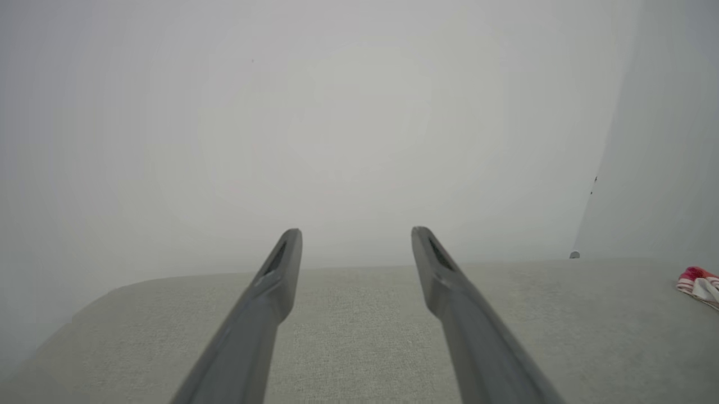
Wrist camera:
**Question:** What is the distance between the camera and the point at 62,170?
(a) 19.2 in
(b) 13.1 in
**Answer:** a

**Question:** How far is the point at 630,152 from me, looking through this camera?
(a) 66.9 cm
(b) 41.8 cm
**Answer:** a

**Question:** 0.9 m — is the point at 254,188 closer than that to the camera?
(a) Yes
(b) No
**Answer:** a

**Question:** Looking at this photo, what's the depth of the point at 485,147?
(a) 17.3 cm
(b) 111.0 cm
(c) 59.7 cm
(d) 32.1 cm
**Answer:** c

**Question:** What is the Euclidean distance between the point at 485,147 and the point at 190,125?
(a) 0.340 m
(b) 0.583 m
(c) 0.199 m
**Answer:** b

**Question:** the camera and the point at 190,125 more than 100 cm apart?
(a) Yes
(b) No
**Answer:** b

